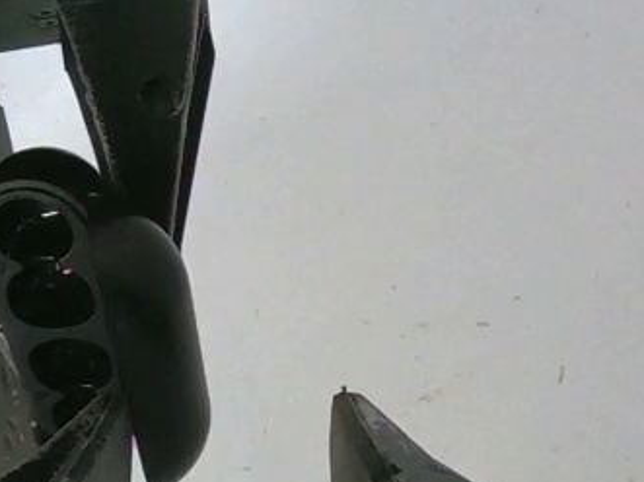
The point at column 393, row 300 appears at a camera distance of 37.7 cm.
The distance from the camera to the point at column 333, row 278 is 38.8 cm.
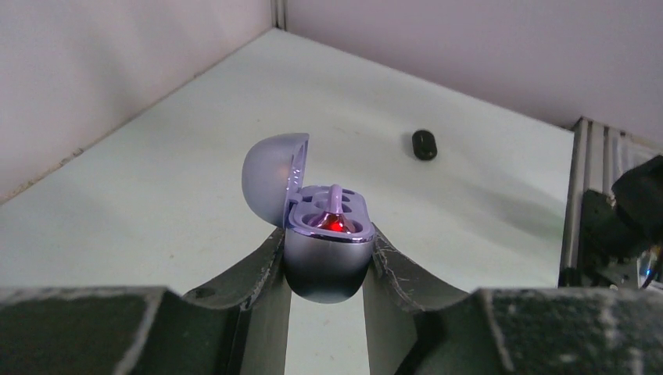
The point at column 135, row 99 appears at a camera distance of 58.9 cm.
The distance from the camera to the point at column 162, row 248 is 43.1 cm.
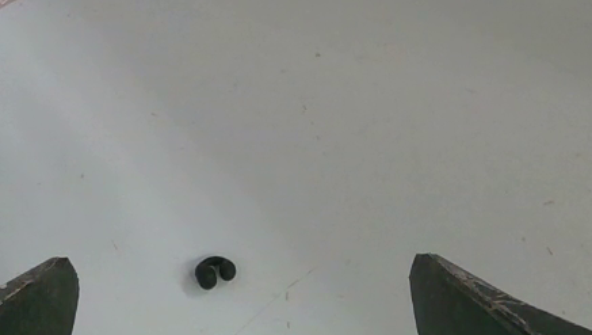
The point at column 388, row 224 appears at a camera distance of 40.9 cm.
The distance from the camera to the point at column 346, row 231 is 40.7 cm.
